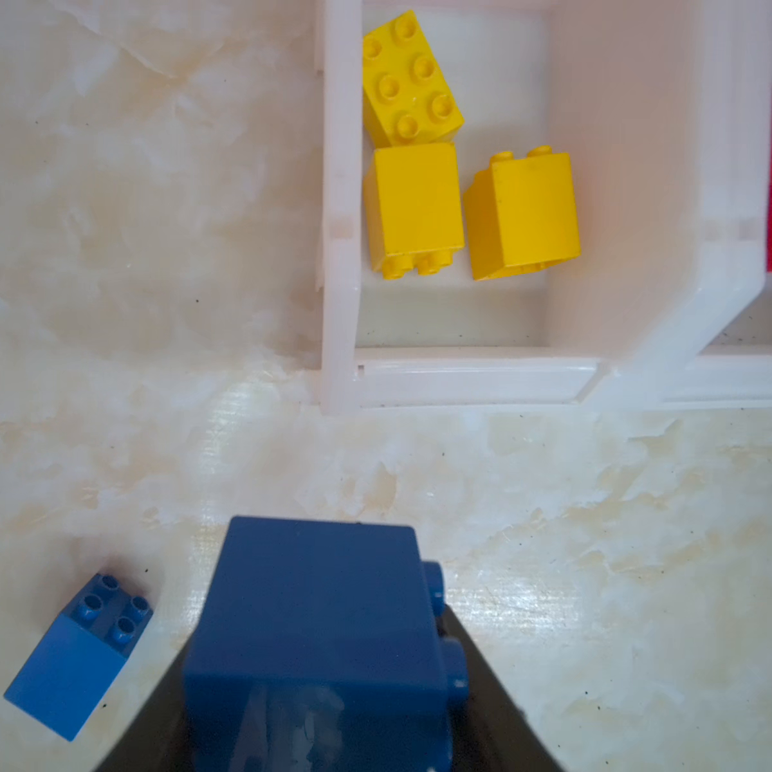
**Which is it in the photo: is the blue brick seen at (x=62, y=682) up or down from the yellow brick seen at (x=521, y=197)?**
Down

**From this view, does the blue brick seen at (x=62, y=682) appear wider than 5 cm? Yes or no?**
No

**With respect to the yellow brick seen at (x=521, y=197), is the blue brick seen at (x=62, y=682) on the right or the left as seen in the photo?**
Left

